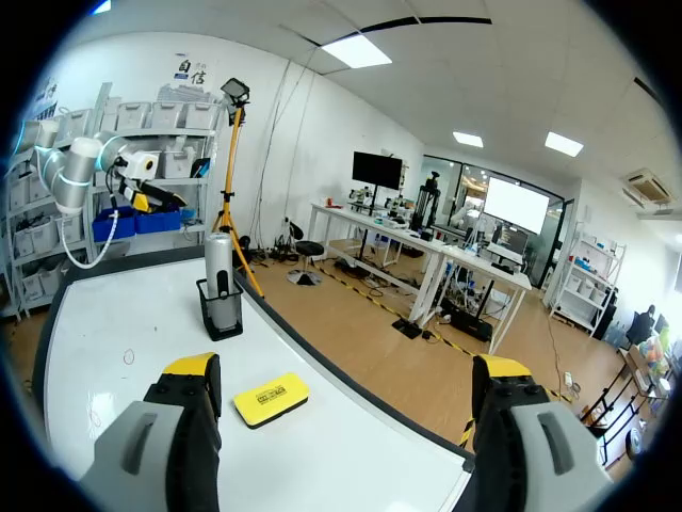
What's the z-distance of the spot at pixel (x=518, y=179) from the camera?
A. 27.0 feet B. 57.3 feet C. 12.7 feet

C.

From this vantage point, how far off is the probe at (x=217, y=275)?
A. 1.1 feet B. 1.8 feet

A.

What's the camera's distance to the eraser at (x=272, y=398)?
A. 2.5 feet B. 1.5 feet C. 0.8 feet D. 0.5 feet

C.

